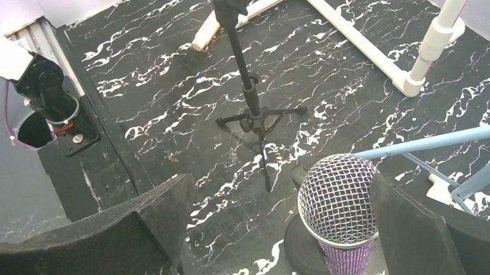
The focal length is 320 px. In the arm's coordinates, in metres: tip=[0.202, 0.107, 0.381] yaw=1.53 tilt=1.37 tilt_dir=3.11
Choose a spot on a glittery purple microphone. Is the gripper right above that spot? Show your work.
Glittery purple microphone: pixel (335, 209)
Where the gripper would land: (298, 267)
Offset right in the image ~ 0.025 m
Offset up in the image ~ -0.010 m, after correcting for the viewing angle (in raw pixels, the point is above the landing spot)
Image right, in the arm's axes = (cos(yaw), sin(yaw)) = (cos(1.53), sin(1.53)) = (0.041, 0.999)
Image up, in the arm's axes = (-sin(yaw), cos(yaw)) = (-0.999, 0.041)
Move = offset right * image right + offset up * image up = 0.025 * (0.041, 0.999) + (-0.010) * (-0.999, 0.041) = (0.011, 0.025) m
Target = tip + move = (0.202, 0.107) + (0.011, 0.025) = (0.213, 0.132) m
Length of the move = sqrt(0.011**2 + 0.025**2) = 0.027 m
Lined up (within 0.02 m)? 0.027 >= 0.02, so no
